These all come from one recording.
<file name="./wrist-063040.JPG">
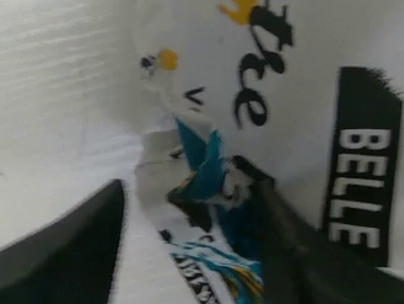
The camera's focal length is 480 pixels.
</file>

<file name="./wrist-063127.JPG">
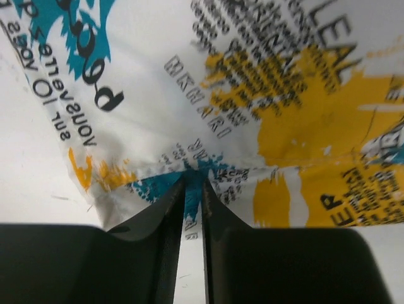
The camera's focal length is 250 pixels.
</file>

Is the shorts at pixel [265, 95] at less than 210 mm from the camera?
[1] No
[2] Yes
2

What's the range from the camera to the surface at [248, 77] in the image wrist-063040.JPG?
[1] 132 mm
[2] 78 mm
1

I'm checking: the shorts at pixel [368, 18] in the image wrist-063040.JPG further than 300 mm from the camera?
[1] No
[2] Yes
1

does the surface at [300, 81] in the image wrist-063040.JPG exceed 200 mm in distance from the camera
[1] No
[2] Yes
1

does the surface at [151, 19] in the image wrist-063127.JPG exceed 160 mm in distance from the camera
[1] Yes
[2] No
2

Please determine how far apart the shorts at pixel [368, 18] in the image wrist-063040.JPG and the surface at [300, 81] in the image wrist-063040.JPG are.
24 mm

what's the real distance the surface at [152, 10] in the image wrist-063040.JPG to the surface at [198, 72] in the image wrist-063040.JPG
21 mm

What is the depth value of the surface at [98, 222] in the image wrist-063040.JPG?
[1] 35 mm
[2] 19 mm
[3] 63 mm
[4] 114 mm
4

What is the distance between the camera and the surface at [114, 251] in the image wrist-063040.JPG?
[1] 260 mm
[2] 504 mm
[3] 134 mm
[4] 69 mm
3

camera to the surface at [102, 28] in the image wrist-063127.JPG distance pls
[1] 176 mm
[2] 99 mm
2

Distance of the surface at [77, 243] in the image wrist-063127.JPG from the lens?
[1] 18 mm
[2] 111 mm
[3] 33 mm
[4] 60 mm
3

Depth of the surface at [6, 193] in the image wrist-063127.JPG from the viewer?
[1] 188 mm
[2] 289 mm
1

